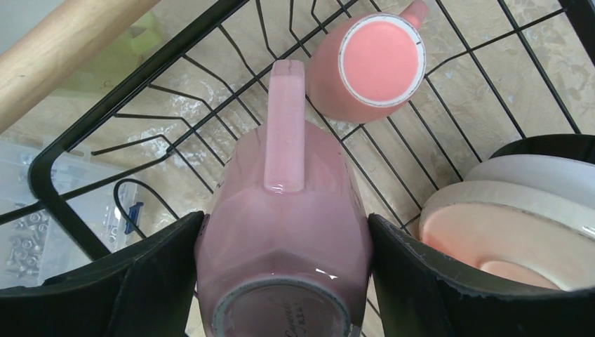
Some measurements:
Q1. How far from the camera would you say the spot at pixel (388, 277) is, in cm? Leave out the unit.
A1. 11.4

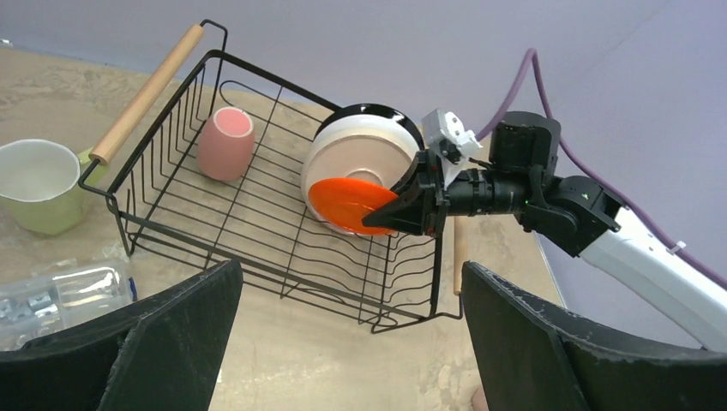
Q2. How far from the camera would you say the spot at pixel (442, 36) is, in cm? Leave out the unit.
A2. 74.8

